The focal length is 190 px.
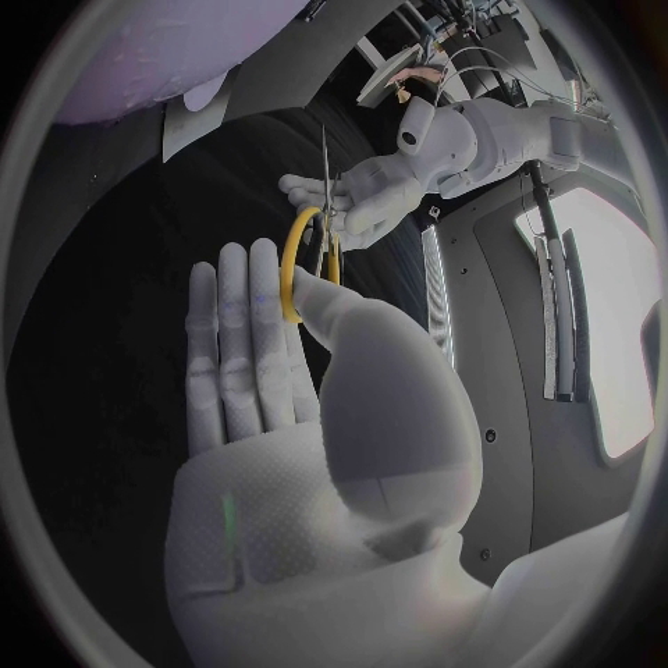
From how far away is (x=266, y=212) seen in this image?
2.189 ft

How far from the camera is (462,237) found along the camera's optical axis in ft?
6.18

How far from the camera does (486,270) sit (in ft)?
4.75

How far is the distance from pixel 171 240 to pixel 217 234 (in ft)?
0.50

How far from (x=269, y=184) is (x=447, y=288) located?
1.90 meters

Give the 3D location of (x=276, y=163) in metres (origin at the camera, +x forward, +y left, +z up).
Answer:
(0.768, 0.267, 0.684)

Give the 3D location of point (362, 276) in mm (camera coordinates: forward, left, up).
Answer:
(1066, -193, 270)

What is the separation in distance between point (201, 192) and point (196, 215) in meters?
0.09

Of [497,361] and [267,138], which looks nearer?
[267,138]

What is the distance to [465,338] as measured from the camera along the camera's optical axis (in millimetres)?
1380

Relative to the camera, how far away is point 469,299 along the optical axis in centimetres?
149.9

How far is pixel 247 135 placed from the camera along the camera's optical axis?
674 mm

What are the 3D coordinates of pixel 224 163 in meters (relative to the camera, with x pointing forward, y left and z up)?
(0.567, 0.425, 0.553)

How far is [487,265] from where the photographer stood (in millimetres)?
1454

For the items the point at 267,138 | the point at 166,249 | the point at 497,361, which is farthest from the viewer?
the point at 497,361

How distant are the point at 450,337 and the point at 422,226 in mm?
1856

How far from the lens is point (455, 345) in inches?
56.36

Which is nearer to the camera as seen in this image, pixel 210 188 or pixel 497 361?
pixel 210 188

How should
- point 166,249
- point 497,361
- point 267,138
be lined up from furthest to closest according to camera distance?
point 497,361
point 267,138
point 166,249

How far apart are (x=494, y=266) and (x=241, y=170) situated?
84.07 inches

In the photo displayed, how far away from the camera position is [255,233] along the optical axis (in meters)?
0.61

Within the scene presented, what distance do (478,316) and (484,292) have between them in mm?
225

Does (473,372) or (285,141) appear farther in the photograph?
(473,372)
